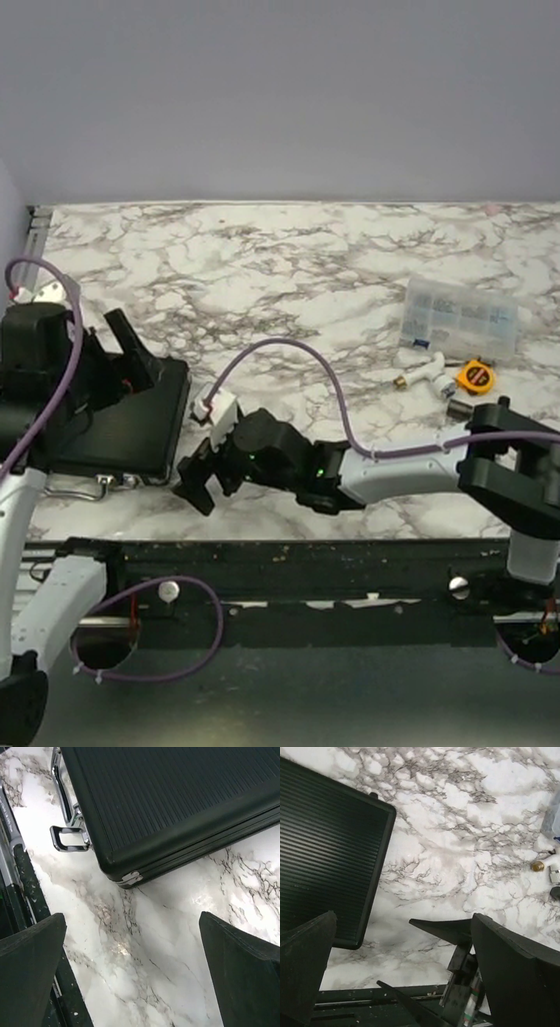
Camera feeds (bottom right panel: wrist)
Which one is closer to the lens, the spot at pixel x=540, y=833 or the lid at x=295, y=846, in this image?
I'd say the lid at x=295, y=846.
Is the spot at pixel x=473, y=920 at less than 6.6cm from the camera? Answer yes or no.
no
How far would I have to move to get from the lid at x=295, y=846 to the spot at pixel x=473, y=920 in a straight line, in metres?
They're about 0.226m apart.
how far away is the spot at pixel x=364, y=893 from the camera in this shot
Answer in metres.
Roughly 0.301m.
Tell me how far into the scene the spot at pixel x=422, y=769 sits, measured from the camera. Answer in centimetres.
Estimated at 39.6cm.
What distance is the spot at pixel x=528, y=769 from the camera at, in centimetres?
Close to 50.9cm.
